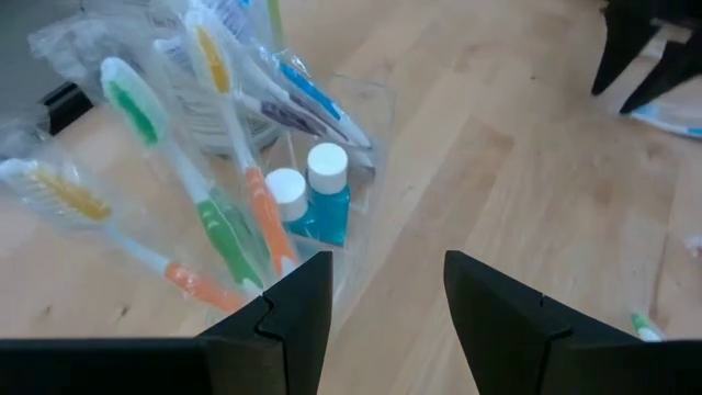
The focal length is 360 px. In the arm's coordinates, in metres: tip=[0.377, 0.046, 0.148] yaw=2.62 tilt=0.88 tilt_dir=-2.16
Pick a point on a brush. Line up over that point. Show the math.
Brush: at (71, 196)
Going straight down, the gripper lands at: (350, 342)
Error right in the image ≈ -0.101 m
Error up in the image ≈ 0.019 m
Image right, in the arm's axes = (cos(yaw), sin(yaw)) = (cos(2.62), sin(2.62)) = (-0.867, 0.498)
Image up, in the arm's axes = (-sin(yaw), cos(yaw)) = (-0.498, -0.867)
Move = error right × image right + error up × image up = -0.101 × (-0.867, 0.498) + 0.019 × (-0.498, -0.867) = (0.078, -0.067) m
Goal = tip + move = (0.377, 0.046) + (0.078, -0.067) = (0.455, -0.021) m
Distance to move = √(0.078² + (-0.067)²) = 0.103 m
Lined up already (within 0.02 m)? 0.103 ≥ 0.02, so no
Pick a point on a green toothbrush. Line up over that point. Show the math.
Green toothbrush: at (129, 94)
Going straight down, the gripper lands at: (350, 342)
Error right in the image ≈ -0.087 m
Error up in the image ≈ 0.051 m
Image right, in the arm's axes = (cos(yaw), sin(yaw)) = (cos(2.62), sin(2.62)) = (-0.867, 0.498)
Image up, in the arm's axes = (-sin(yaw), cos(yaw)) = (-0.498, -0.867)
Move = error right × image right + error up × image up = -0.087 × (-0.867, 0.498) + 0.051 × (-0.498, -0.867) = (0.050, -0.088) m
Goal = tip + move = (0.377, 0.046) + (0.050, -0.088) = (0.427, -0.042) m
Distance to move = √(0.050² + (-0.088)²) = 0.101 m
Lined up already (within 0.02 m)? 0.101 ≥ 0.02, so no
